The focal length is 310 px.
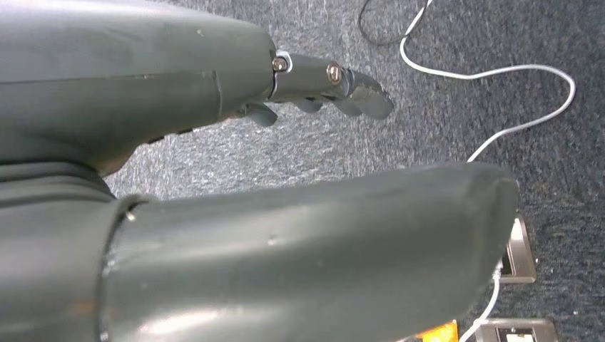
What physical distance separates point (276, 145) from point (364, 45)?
0.861 ft

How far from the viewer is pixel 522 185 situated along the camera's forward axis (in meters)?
0.461

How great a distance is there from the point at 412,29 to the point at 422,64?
7.4 cm

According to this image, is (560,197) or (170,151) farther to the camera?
(170,151)

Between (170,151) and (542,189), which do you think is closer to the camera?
(542,189)

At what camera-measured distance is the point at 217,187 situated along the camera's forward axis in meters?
0.662

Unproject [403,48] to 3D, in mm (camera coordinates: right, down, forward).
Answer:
(186, -223, 567)

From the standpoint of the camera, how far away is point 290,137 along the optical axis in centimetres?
62.5

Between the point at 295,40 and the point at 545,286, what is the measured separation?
612mm

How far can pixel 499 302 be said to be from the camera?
1.452 ft

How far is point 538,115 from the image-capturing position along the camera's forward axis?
1.540 ft

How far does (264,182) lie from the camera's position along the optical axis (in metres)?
0.626

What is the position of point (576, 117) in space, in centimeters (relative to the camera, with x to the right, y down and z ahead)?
(40.5, -7.6, 45.1)

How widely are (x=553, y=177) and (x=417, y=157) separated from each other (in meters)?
0.193

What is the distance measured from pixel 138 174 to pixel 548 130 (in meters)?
0.837

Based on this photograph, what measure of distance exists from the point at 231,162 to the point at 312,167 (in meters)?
0.187

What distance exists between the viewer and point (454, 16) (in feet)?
1.776

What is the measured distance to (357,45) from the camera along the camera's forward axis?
1.978 ft

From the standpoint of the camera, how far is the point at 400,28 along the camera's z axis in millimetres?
575

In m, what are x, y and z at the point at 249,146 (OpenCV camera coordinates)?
(-0.114, -0.047, 0.659)
